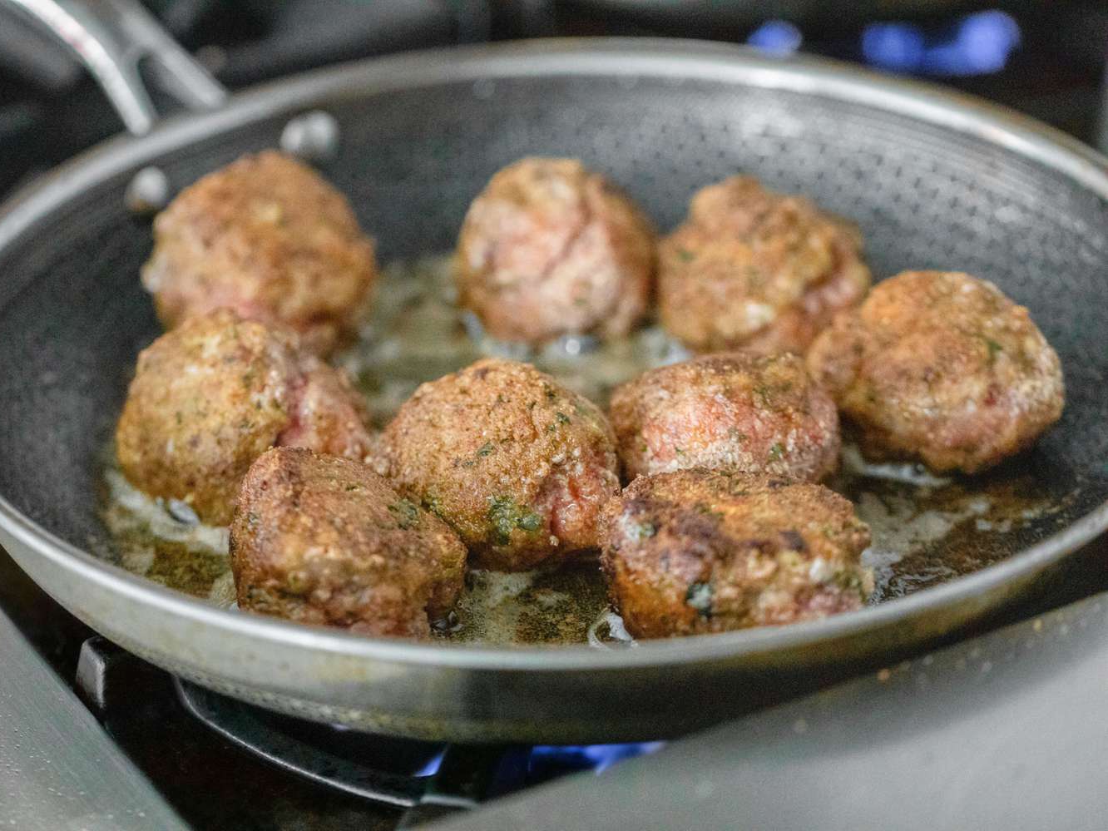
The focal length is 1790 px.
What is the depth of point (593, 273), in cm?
44.4
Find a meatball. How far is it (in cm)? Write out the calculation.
Position in the image: (729, 551)
Edges: (601, 554), (868, 541)
Size in the image = √((868 - 601)² + (554 - 541)²) = 267 px
Physical size ≈ 5.0 cm
Distance from the camera = focal length × physical size / size in the image = 1790 × 5.0 / 267 = 33.5 cm
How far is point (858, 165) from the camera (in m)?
0.477
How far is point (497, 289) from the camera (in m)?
0.449
